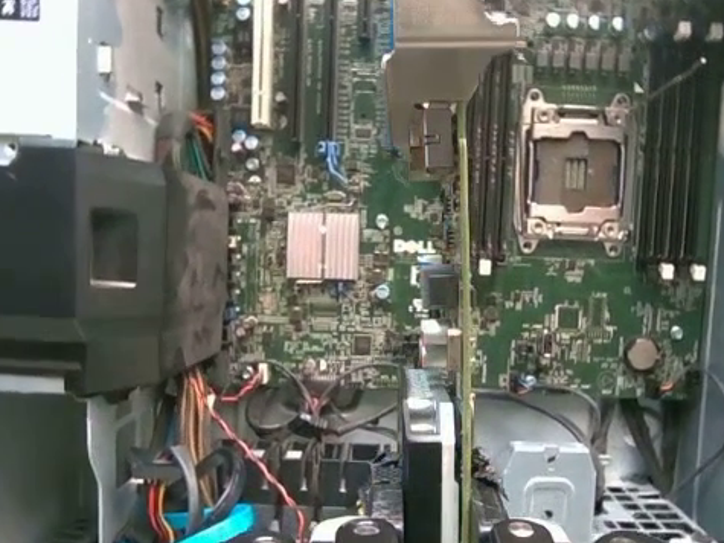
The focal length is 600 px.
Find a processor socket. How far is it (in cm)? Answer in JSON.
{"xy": [573, 185], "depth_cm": 38.0}
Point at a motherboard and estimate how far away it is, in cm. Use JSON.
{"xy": [593, 118], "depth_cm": 37.6}
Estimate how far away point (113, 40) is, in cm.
26.0
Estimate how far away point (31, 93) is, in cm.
22.8
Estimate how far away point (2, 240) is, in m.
0.230
